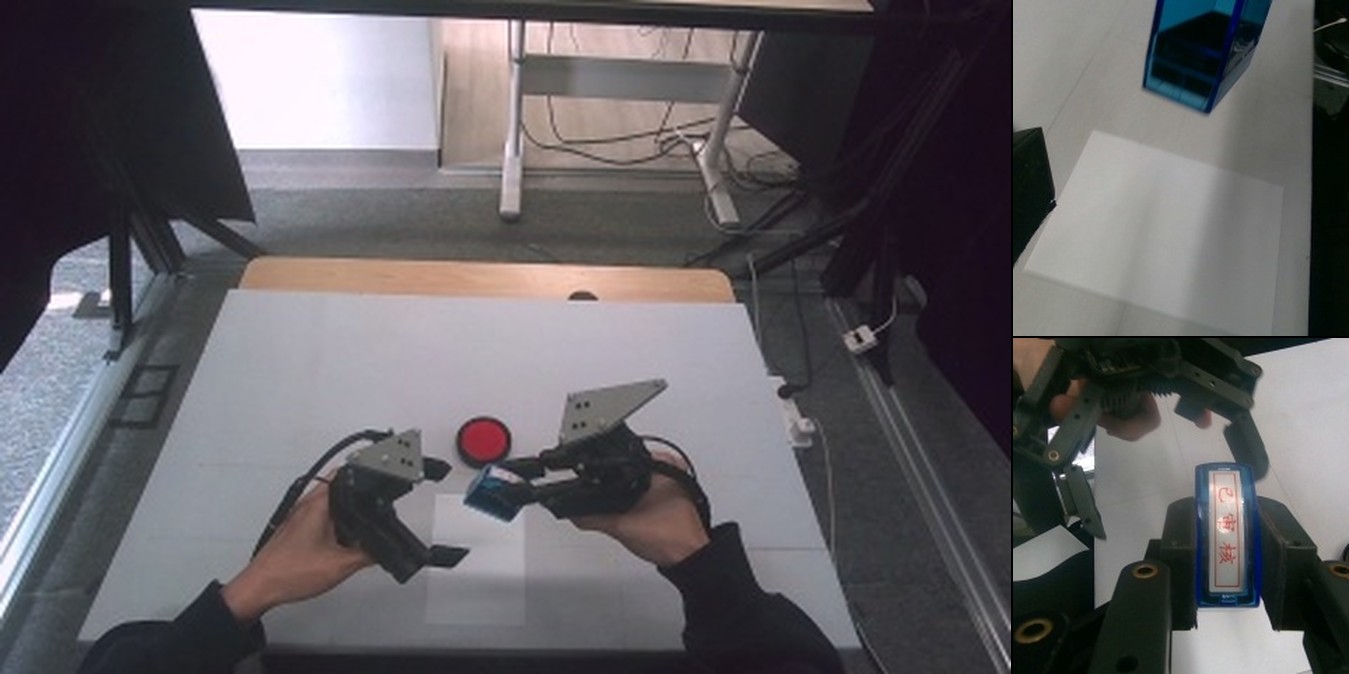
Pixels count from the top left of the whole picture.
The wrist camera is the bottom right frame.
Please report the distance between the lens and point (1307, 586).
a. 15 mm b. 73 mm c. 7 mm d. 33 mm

b. 73 mm

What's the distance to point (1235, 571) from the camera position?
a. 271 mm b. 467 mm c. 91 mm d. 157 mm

c. 91 mm

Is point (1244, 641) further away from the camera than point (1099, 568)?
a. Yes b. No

b. No

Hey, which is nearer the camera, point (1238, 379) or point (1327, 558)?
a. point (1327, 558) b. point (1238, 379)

b. point (1238, 379)

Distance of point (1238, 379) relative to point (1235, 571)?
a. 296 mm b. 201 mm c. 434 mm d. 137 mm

d. 137 mm

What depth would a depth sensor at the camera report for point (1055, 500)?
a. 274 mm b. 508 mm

b. 508 mm

